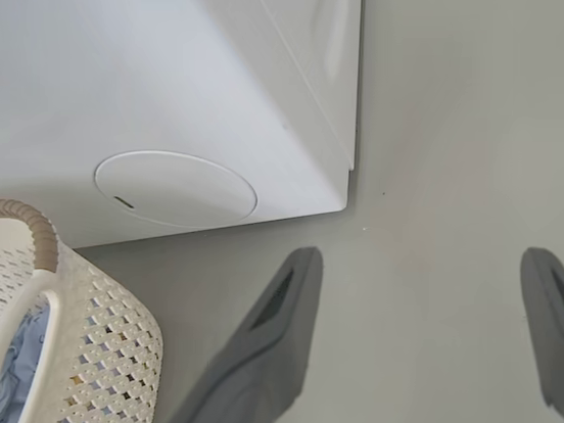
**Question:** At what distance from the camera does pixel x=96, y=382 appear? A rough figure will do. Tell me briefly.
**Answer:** In camera coordinates, pixel x=96, y=382 has a depth of 0.33 metres.

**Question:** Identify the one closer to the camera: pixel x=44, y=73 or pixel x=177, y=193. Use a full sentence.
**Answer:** Checking pixel x=44, y=73 against pixel x=177, y=193, the one with less depth is pixel x=44, y=73.

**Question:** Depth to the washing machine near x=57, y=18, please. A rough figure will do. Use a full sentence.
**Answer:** The range from the camera to the washing machine near x=57, y=18 is 0.24 metres.

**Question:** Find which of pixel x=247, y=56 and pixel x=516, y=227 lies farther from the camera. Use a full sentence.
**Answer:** Between pixel x=247, y=56 and pixel x=516, y=227, the greater distance from the camera belongs to pixel x=516, y=227.

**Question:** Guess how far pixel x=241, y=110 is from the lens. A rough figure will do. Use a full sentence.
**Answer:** Relative to the camera, pixel x=241, y=110 sits at a depth of 0.28 metres.

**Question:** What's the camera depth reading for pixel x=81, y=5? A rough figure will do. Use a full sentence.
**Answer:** As far as I can tell, pixel x=81, y=5 is 0.23 metres from the camera.

